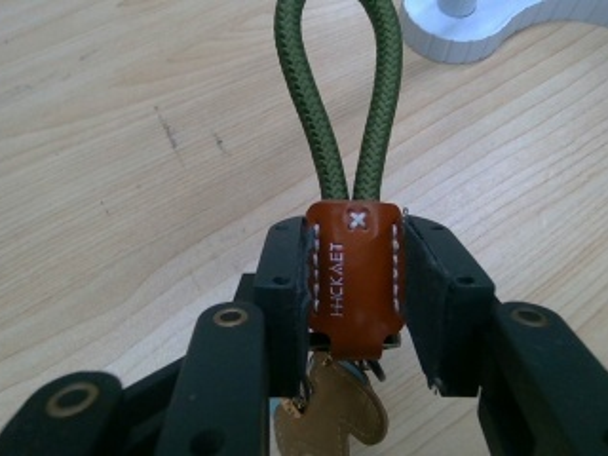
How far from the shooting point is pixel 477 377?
0.08m

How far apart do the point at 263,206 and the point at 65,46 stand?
0.513 ft

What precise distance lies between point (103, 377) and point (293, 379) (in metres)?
0.03

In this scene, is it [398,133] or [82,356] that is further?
[398,133]

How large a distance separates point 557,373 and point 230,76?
20.9 centimetres

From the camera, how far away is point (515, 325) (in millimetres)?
68

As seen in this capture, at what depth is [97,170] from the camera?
0.21m

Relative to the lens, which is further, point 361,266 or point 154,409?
point 361,266

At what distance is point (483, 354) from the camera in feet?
0.25

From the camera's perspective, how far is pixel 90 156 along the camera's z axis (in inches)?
8.24

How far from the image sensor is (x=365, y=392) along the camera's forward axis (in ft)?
0.32

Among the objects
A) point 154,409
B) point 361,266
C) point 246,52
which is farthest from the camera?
point 246,52

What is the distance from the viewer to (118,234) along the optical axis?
0.19 metres

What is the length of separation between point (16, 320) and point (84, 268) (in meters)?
0.04

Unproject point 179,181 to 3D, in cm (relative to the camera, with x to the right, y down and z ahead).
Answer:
(-6.1, -2.3, 20.2)

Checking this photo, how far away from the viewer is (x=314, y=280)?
0.308 ft

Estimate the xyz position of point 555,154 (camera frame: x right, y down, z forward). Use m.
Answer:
(0.123, -0.036, 0.198)
